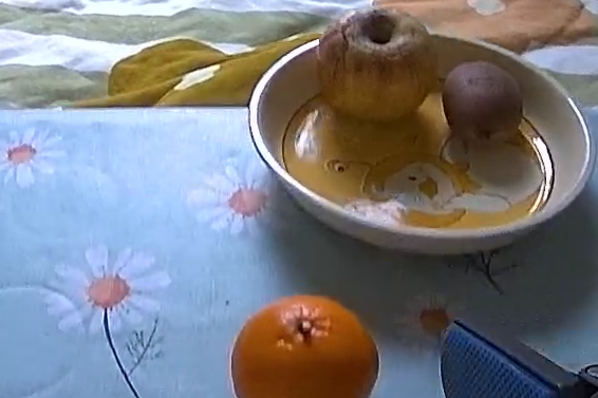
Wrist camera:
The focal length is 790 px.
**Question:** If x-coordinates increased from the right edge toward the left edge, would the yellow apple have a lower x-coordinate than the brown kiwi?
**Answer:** No

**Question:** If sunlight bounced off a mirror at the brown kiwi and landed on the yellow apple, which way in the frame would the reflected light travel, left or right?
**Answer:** Left

